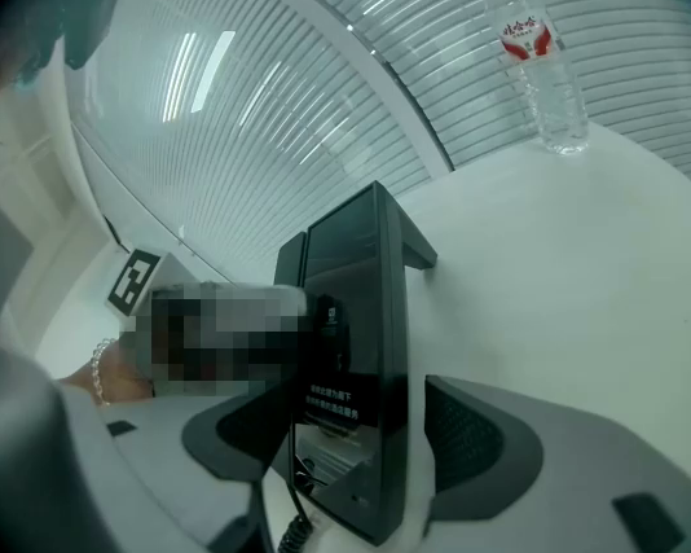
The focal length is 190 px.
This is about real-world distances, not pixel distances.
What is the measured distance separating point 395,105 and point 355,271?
292 mm

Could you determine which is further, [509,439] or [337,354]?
[337,354]

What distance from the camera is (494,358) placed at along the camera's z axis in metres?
0.11

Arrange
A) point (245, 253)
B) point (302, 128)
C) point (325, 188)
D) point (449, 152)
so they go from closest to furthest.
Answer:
point (449, 152), point (302, 128), point (325, 188), point (245, 253)

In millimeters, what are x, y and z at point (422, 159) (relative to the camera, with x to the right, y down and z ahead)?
(125, -196, 285)

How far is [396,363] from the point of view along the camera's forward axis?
0.09m

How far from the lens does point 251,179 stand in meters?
0.47

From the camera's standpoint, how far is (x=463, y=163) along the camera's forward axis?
0.27 m

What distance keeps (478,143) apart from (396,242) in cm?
29.7

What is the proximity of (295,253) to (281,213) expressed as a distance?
43.1 cm

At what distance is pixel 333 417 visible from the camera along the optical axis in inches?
3.72

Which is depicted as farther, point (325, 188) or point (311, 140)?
point (325, 188)

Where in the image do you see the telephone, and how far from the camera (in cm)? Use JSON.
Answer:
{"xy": [353, 347], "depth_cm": 9.8}

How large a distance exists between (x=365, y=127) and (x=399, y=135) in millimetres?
61

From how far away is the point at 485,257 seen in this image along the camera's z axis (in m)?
0.16

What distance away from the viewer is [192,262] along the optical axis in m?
1.00

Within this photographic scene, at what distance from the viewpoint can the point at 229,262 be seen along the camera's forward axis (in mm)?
859

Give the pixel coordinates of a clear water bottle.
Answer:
[542,75]

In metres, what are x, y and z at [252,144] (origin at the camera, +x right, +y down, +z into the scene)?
(-0.218, -0.307, 0.390)
